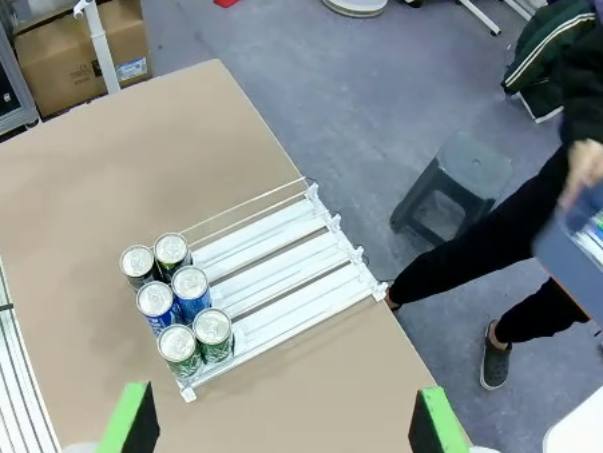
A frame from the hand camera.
(1) Measure the straight-line distance from pixel column 531, row 106 to pixel column 202, row 187. Report lengths in cm. Leave out the unit.
Solution: 205.8
(2) Out of pixel column 383, row 362 and pixel column 531, row 106, which is closer in?
Solution: pixel column 383, row 362
(3) So which is further, pixel column 194, row 384 or pixel column 471, row 31?
Solution: pixel column 471, row 31
(4) Checking: how far is pixel column 166, row 185 from my camera right now? Report lengths in cm. Leave out the unit.
Solution: 89.8
